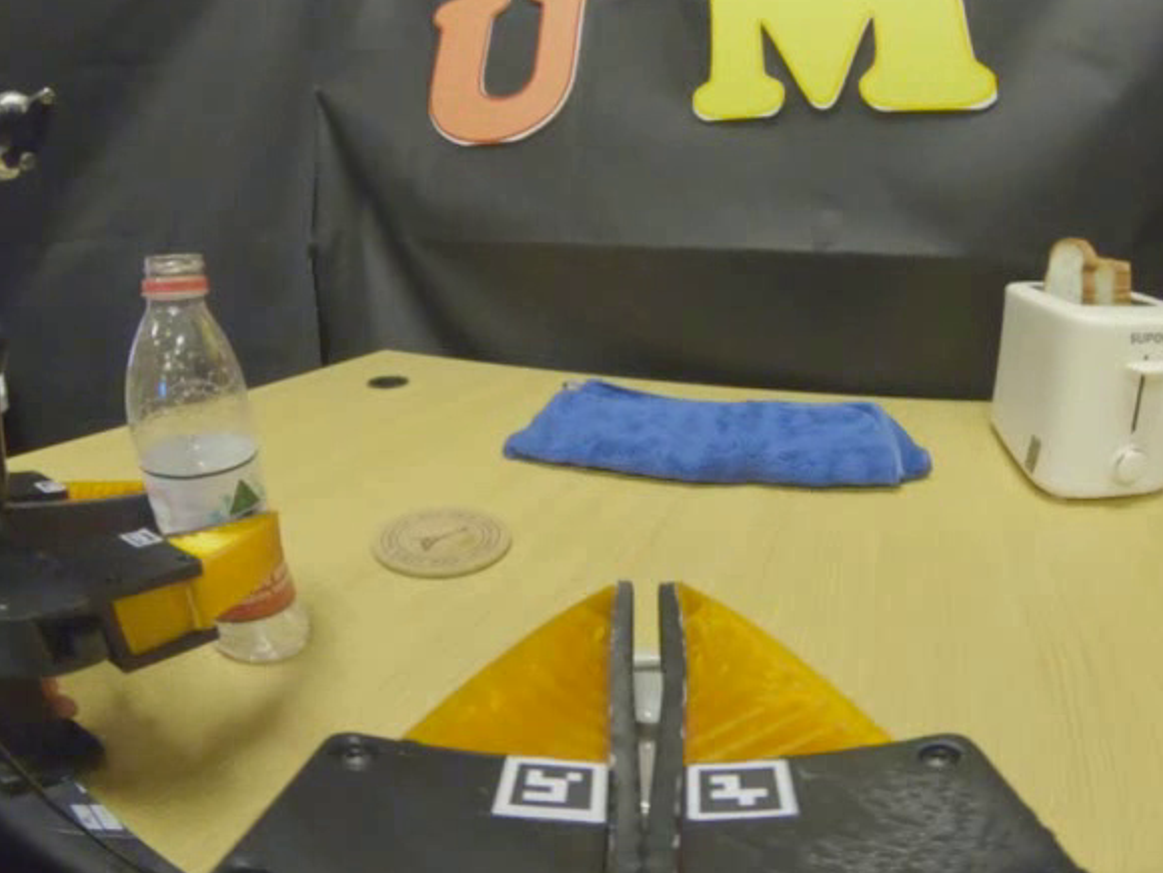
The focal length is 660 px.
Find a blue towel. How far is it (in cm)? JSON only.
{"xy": [779, 443], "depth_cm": 54.5}
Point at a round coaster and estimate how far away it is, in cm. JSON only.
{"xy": [441, 543], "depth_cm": 39.9}
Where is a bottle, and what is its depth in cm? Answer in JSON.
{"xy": [193, 433], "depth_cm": 21.5}
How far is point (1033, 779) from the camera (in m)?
0.172
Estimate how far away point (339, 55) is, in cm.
118.2
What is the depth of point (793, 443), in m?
0.543
